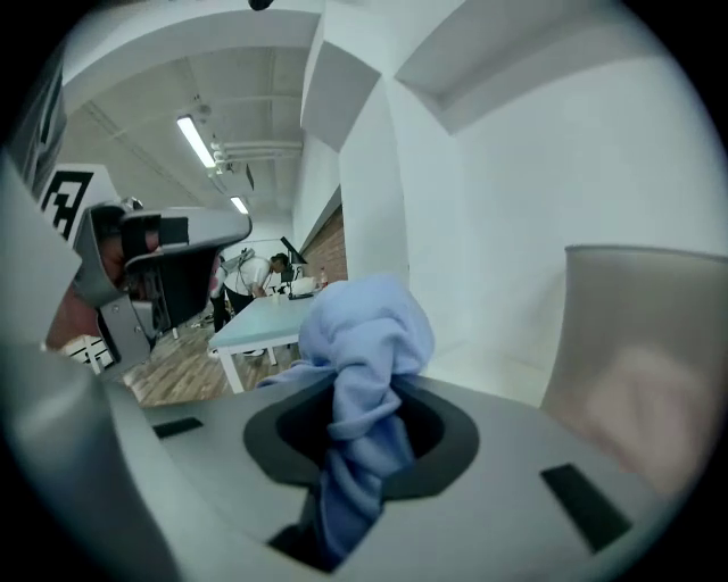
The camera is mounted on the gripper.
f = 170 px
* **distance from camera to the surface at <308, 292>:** 60.0 inches
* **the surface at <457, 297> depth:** 15.3 inches
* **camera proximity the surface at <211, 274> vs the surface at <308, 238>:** the surface at <211, 274>
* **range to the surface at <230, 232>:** 4.5 inches
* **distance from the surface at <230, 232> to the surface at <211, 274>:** 1.8 inches
